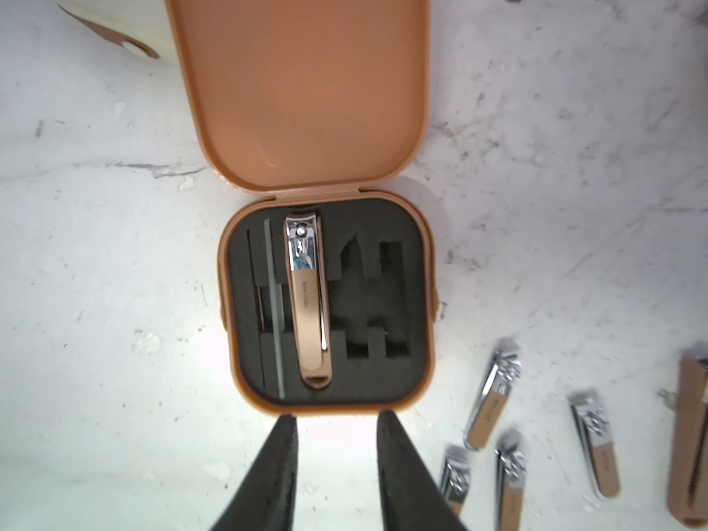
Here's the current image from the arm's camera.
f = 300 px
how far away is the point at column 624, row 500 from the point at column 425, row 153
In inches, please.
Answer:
8.3
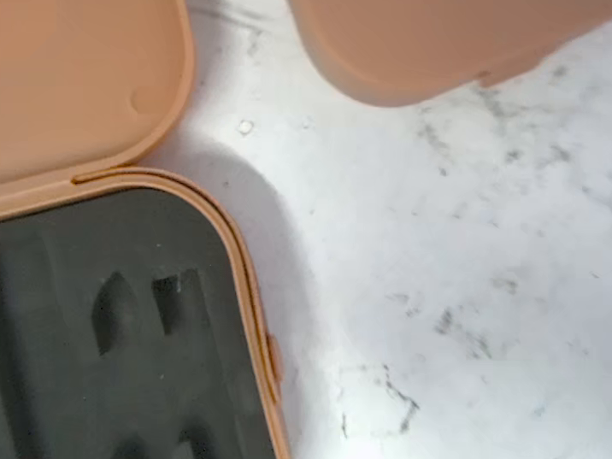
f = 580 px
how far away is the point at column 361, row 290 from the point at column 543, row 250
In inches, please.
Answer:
2.2
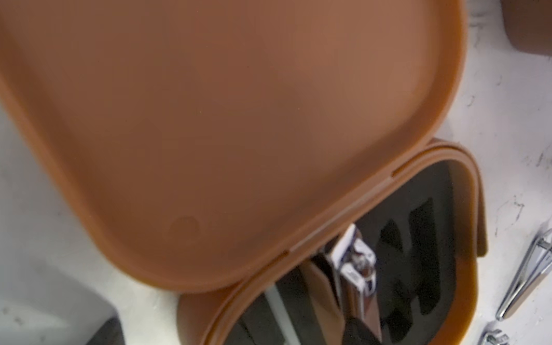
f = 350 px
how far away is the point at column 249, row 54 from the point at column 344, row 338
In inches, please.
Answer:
3.0
